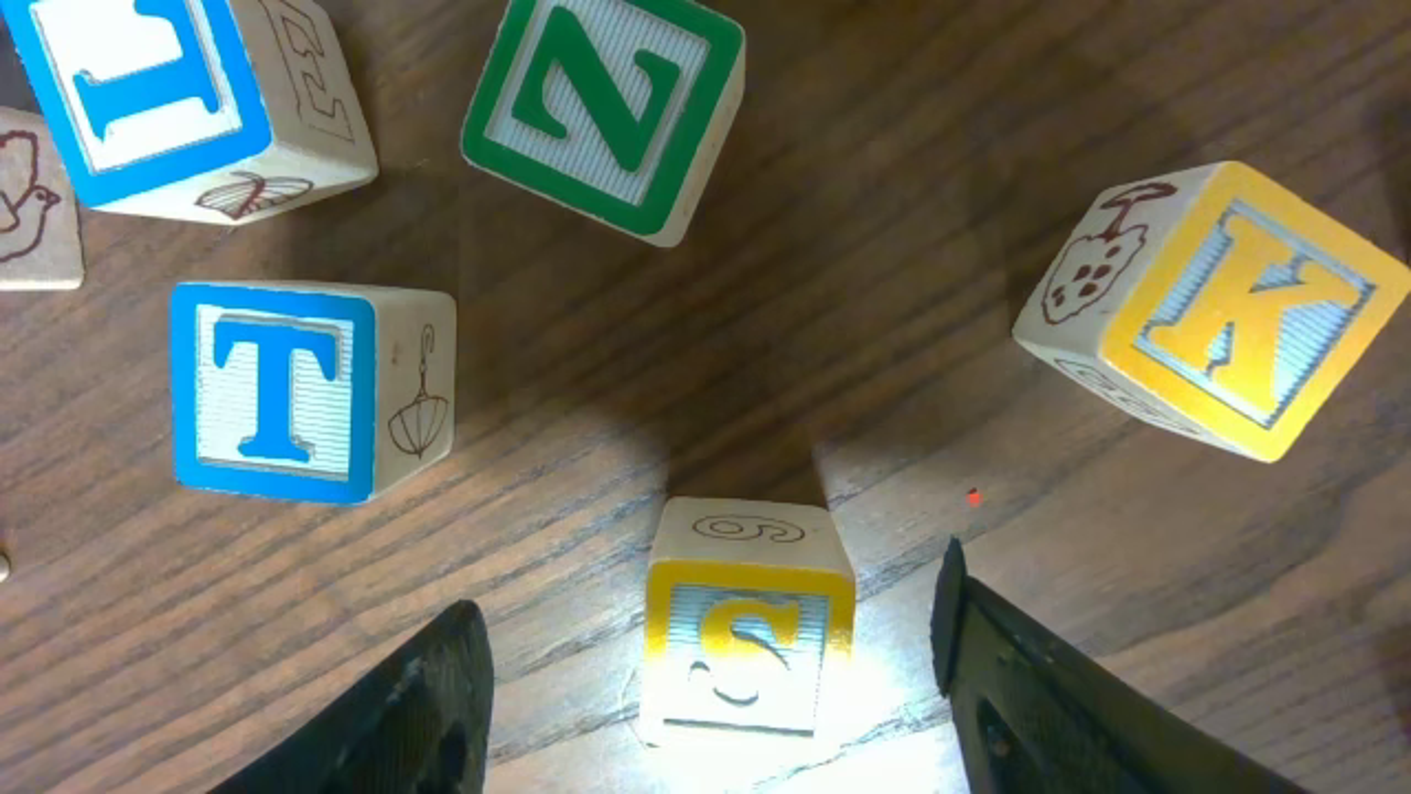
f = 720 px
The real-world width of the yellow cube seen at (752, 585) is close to 29 millimetres.
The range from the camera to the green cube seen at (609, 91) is 91 millimetres.
